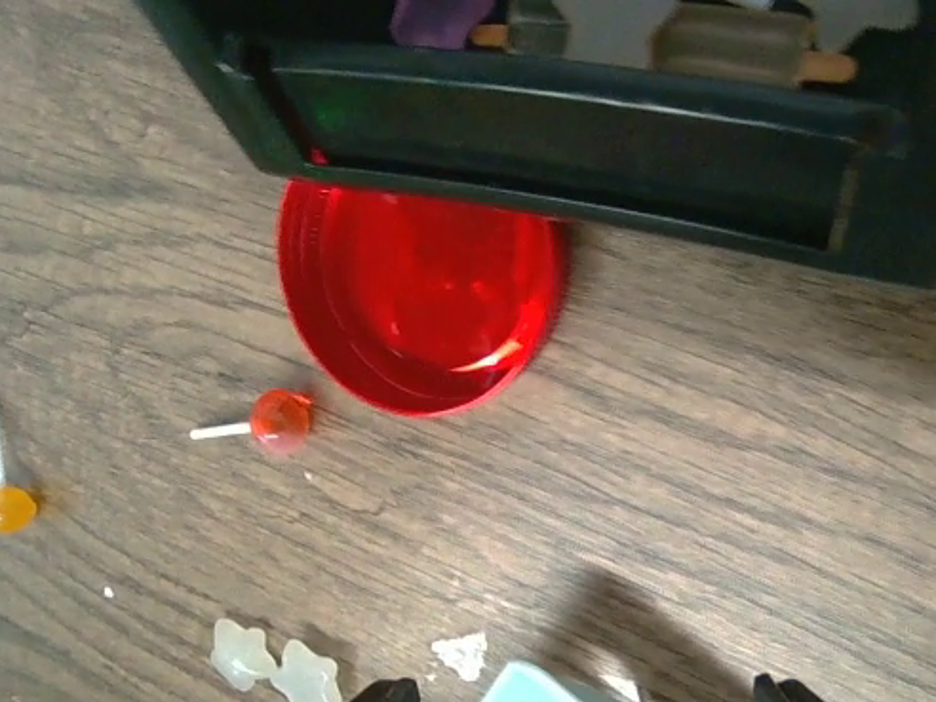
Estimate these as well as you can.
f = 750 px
Prompt: If the robot picked up the red lid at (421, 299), which horizontal direction would it need to carry it to reach the white sweet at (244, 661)?
Response: Left

Prompt: Considering the gripper fingers open to 0.8 centimetres, is the white sweet too wide to fit between them?
Response: Yes

Prompt: In image coordinates, must the white sweet move up or down to reach the red lid?
Response: Up

